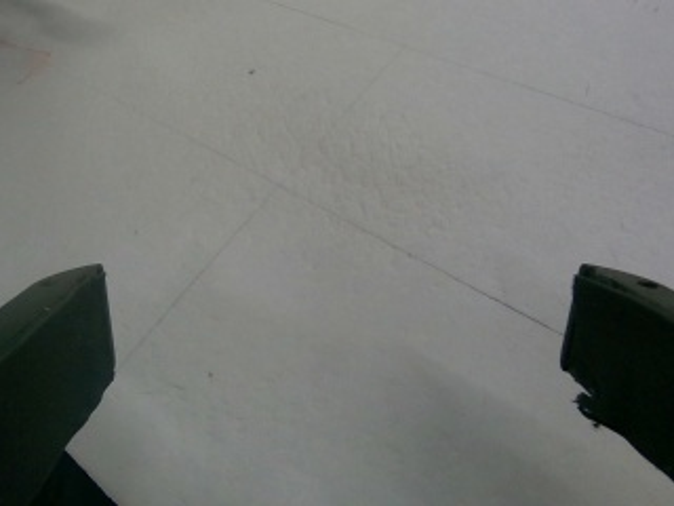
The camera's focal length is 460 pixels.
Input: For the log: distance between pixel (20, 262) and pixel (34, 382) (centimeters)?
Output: about 12.7 centimeters
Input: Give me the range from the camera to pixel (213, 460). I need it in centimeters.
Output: about 12.8 centimeters
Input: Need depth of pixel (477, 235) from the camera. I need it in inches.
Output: about 6.4 inches
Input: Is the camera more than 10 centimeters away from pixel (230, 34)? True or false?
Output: true
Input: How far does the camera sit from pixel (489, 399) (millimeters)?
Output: about 137 millimeters
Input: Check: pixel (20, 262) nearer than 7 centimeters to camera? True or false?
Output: false
